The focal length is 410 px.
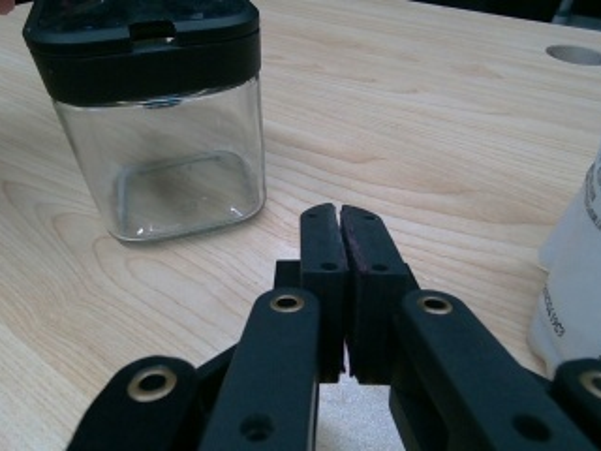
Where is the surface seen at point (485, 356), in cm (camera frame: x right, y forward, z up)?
(2.7, 5.9, -1.9)

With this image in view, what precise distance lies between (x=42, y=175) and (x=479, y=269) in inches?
8.69

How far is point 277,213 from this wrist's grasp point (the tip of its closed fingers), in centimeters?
8.5

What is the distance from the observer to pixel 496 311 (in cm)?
15.1

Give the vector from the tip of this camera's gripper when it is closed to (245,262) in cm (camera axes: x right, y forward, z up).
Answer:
(-3.3, 5.8, -0.9)

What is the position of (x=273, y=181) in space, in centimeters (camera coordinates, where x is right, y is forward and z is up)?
(-1.4, 21.2, 2.3)

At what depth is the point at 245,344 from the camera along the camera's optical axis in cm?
6.2

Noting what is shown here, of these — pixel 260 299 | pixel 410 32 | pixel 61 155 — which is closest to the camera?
pixel 260 299

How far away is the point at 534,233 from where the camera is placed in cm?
18.3

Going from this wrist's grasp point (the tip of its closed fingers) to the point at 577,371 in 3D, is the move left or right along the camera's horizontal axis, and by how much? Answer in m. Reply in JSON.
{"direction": "right", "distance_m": 0.030}

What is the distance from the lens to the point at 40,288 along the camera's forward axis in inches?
6.30

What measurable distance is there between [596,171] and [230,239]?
13.5cm

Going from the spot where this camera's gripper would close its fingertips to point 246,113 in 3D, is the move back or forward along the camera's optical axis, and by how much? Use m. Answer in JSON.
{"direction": "forward", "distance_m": 0.041}

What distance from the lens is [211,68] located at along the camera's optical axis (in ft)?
0.439

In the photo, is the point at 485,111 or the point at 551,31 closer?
the point at 485,111

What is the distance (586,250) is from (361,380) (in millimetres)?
79

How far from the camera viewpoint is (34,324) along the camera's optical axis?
0.148 metres

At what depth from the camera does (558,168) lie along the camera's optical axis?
0.222 metres

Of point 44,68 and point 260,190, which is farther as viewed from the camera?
point 260,190

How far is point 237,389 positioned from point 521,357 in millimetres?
121

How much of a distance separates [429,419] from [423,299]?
0.065 ft

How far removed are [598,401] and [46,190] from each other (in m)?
0.231

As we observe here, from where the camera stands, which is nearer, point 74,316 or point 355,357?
point 355,357

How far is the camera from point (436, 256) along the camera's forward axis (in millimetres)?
173

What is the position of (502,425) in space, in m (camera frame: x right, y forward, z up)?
(0.024, 0.047, -0.024)

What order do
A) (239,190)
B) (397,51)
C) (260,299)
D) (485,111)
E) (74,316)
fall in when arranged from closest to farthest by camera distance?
(260,299), (74,316), (239,190), (485,111), (397,51)

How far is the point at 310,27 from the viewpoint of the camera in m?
0.401
